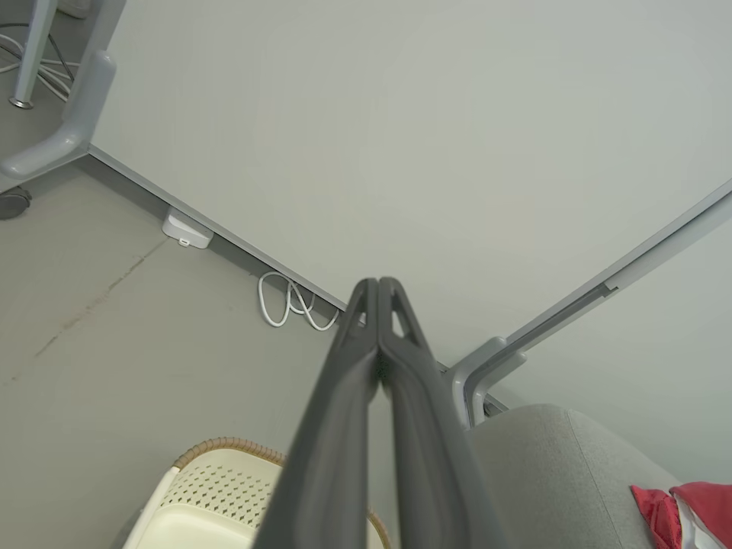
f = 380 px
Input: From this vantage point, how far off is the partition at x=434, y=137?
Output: 0.636 m
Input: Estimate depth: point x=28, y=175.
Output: 0.581 m
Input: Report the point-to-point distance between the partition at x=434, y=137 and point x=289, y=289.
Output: 0.473 m
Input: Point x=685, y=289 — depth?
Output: 0.768 m
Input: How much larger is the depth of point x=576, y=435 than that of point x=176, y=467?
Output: 0.209 m
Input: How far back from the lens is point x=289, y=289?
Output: 0.884 m
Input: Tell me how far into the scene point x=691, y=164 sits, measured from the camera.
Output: 0.619 m
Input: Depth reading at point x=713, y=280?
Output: 0.748 m
